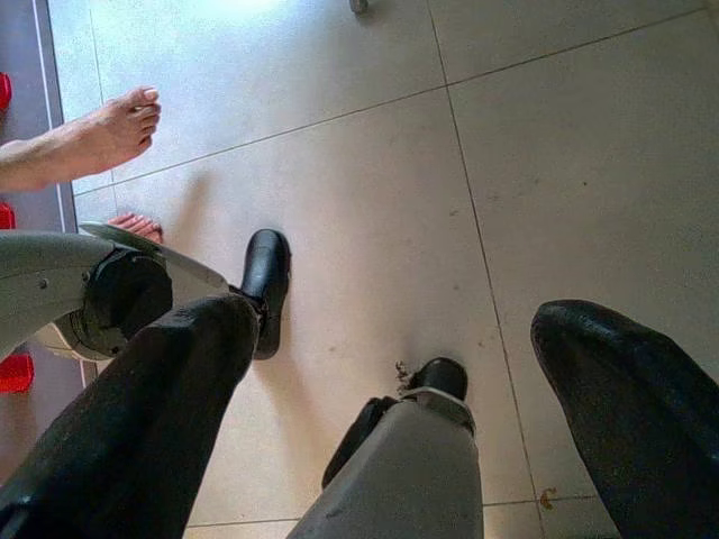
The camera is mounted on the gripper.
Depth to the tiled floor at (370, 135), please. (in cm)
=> 65 cm
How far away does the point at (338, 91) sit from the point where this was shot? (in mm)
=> 668 mm
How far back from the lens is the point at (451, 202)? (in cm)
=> 62 cm
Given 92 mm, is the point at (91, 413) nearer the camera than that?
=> yes
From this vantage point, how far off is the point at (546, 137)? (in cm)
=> 59 cm
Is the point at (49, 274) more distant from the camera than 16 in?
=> no
